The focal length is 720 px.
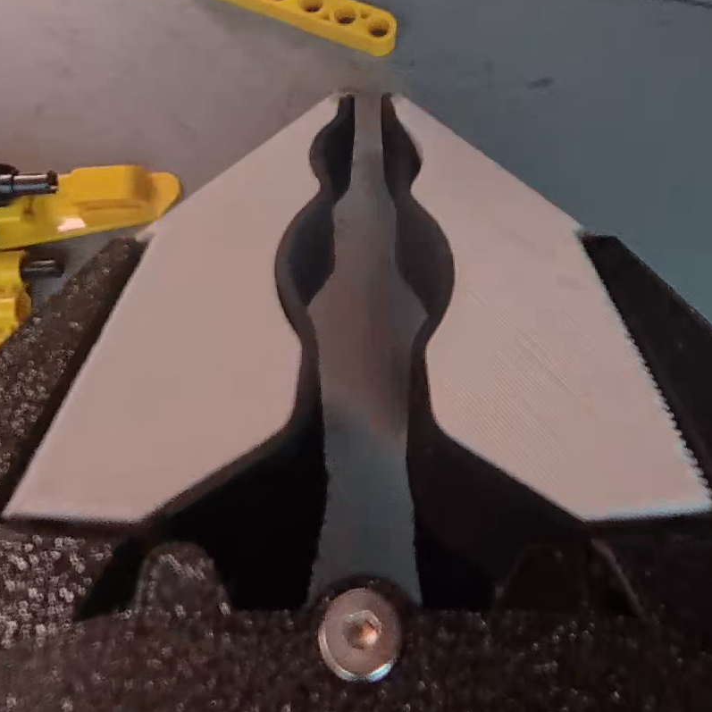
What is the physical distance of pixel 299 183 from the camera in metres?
0.104

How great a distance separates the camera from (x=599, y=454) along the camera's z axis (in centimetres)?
7.3

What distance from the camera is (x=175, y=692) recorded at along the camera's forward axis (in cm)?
5.7

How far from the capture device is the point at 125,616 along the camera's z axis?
0.203ft

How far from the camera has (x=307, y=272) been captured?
0.337ft

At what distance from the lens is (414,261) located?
0.110 meters

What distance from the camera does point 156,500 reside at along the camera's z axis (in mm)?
71

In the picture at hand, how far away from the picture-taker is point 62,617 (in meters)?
0.064
